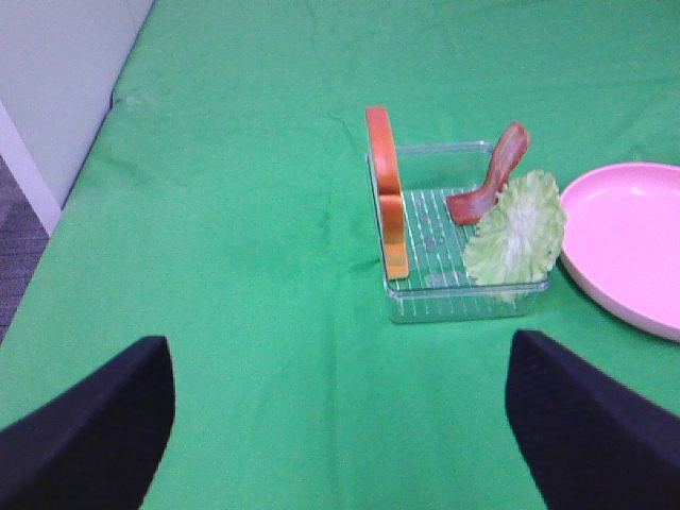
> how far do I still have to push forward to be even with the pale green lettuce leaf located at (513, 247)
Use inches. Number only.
13.0
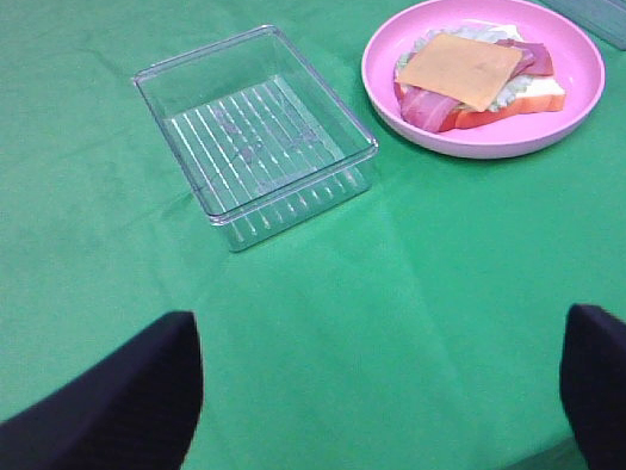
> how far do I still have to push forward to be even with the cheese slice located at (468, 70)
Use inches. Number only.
16.3
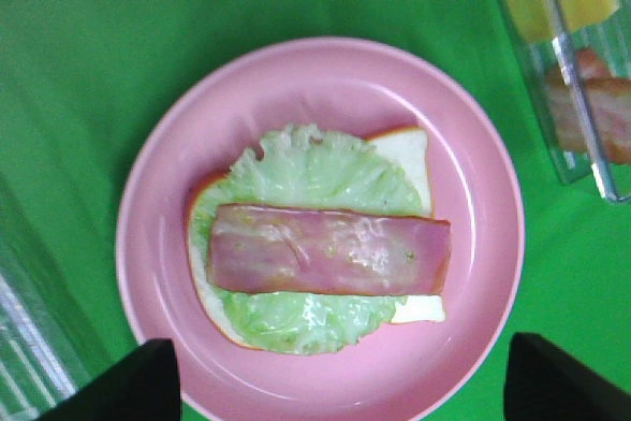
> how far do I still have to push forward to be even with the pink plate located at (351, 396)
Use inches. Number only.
5.9
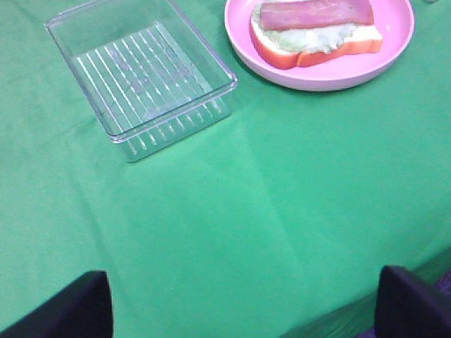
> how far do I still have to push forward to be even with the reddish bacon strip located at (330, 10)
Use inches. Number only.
16.5
